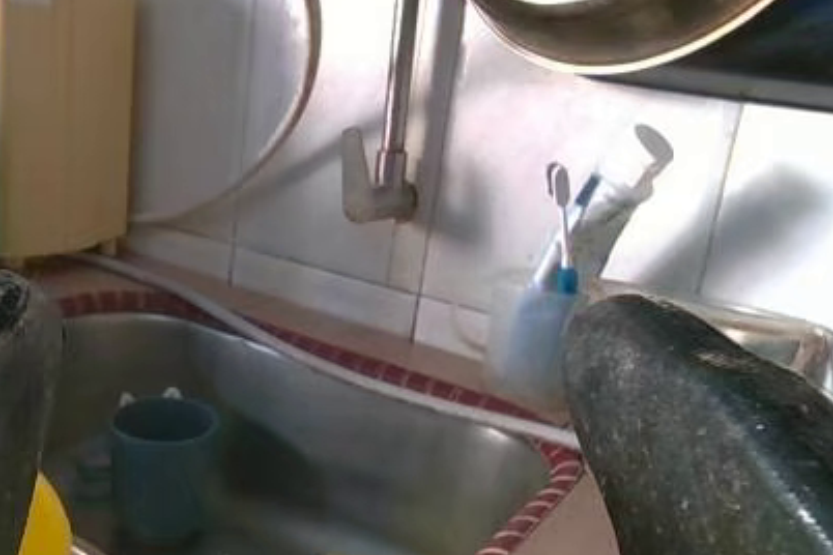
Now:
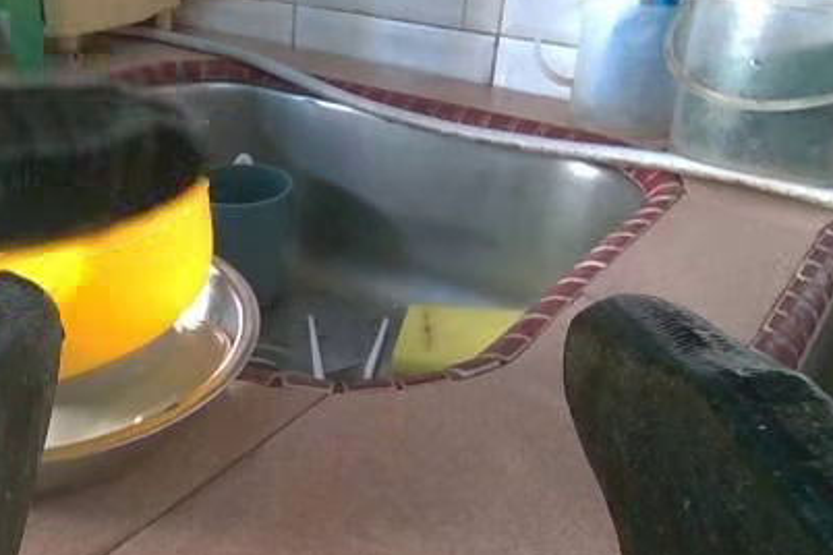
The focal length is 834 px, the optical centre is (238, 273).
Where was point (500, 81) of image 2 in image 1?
[420, 338]
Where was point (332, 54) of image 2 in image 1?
[265, 295]
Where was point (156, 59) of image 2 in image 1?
[97, 287]
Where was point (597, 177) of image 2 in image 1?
[507, 444]
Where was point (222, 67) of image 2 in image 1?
[160, 300]
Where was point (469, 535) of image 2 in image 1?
out of view
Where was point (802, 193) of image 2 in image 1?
hidden
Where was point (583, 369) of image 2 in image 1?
on the gripper
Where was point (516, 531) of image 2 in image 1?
out of view
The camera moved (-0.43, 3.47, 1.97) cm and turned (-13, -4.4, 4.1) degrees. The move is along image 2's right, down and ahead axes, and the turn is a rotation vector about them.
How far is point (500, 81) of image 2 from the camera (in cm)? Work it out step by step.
In image 1: (420, 338)
Lens distortion: small
With the camera's turn undone = (420, 338) rotated by (13, 4.4, -4.1) degrees = (488, 131)
Shift in y = 131 − 81 = 50 px
Pixels from centre = 131 − 273 = -142 px
Depth = (focal length × move down − pixels from centre × move ahead) / shift = (834 × 3.47 − (-142) × 1.97) / 50 = (2893.98 − (-279.74)) / 50 = 3173.72 / 50 = 63.5 cm
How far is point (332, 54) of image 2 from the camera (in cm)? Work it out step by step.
In image 1: (265, 295)
Lens distortion: small
With the camera's turn undone = (265, 295) rotated by (13, 4.4, -4.1) degrees = (325, 99)
Shift in y = 99 − 54 = 45 px
Pixels from centre = 99 − 273 = -174 px
Depth = (focal length × move down − pixels from centre × move ahead) / shift = (834 × 3.47 − (-174) × 1.97) / 45 = (2893.98 − (-342.78)) / 45 = 3236.76 / 45 = 71.9 cm
